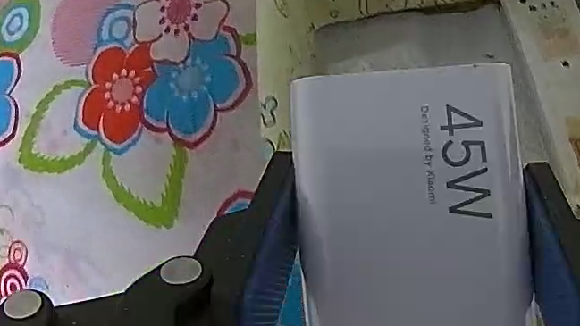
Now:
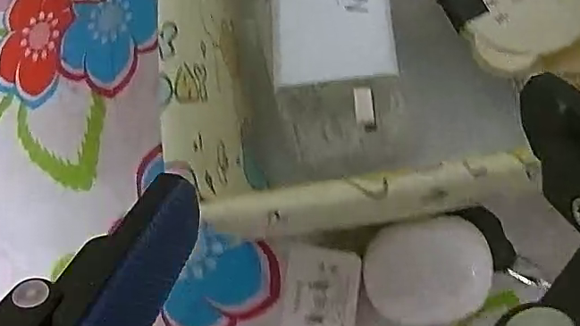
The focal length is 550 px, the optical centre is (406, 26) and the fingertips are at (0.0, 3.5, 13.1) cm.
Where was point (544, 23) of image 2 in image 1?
[572, 96]
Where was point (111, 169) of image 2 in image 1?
[192, 211]
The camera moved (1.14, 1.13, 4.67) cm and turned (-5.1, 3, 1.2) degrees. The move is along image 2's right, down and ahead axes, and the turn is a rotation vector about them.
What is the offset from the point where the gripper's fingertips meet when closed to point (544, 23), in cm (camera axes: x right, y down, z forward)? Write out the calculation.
Same point in image 1: (572, 96)
Lens distortion: too large to triangulate
Depth ~ 23.3 cm
Right of the camera ~ 6.0 cm
Down from the camera ~ -0.1 cm
From the fingertips = (right, down, depth) - fingertips = (6.0, -0.1, 23.3) - (0.0, 3.5, 13.1) = (6.0, -3.6, 10.2) cm
If I closed now, would that point be between the fingertips? no
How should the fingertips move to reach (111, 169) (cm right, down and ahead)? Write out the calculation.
Same point in image 1: (192, 211)
Lens distortion: too large to triangulate
Depth ~ 23.5 cm
Right of the camera ~ -14.5 cm
Down from the camera ~ 7.0 cm
From the fingertips = (right, down, depth) - fingertips = (-14.5, 7.0, 23.5) - (0.0, 3.5, 13.1) = (-14.5, 3.5, 10.4) cm
If I closed now, would that point be between the fingertips? no
